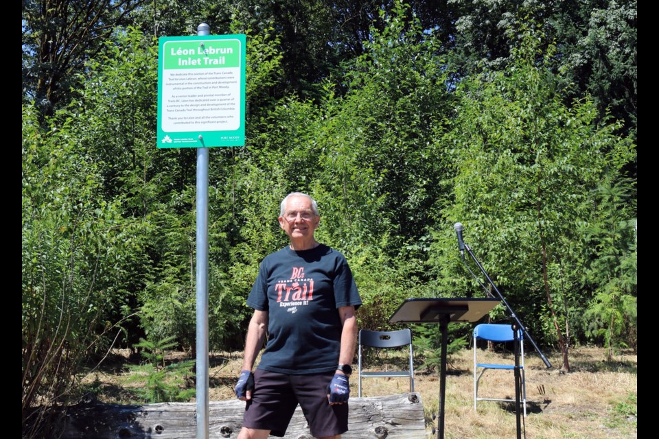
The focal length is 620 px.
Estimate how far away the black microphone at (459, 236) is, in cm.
397.1
